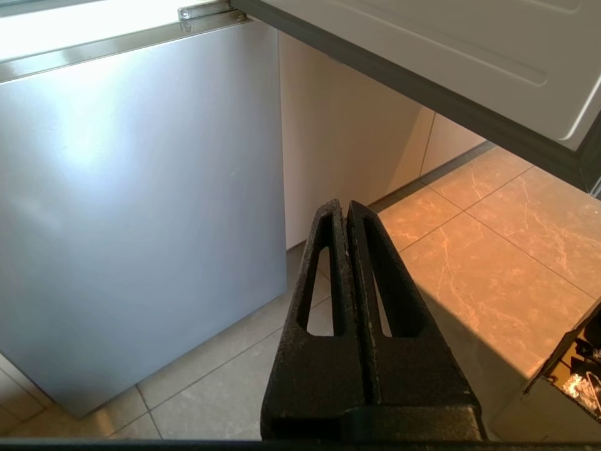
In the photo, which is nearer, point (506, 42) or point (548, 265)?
point (506, 42)

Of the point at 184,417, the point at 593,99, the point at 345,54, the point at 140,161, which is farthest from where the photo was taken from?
the point at 184,417

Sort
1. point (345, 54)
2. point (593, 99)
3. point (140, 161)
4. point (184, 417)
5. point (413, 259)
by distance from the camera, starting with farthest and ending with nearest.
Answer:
point (413, 259)
point (184, 417)
point (140, 161)
point (345, 54)
point (593, 99)

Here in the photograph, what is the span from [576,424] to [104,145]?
0.900 metres

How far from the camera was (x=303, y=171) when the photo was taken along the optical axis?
1.022m

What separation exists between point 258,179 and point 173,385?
1.916ft

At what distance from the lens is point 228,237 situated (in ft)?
2.962

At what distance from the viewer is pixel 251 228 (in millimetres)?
935

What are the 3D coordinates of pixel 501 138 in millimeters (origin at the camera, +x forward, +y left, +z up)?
(375, -190, 82)

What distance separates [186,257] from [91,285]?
0.612 feet

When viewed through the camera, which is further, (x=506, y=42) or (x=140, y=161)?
(x=140, y=161)

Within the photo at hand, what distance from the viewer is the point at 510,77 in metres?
0.336

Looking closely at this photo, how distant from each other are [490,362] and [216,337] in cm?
74.4

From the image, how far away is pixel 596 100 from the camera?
287mm

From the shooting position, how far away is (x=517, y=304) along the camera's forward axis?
1181 millimetres

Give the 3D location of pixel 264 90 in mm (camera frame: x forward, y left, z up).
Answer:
(736, 66, 246)

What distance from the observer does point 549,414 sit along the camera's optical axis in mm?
723

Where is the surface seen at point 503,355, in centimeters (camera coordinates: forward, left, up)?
(106.8, -54.7, -35.1)

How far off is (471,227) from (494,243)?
94 millimetres

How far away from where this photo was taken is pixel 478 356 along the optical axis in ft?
3.499

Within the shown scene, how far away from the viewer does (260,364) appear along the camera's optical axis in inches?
42.00

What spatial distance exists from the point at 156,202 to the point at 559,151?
2.049 feet

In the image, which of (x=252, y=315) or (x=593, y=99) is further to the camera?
(x=252, y=315)
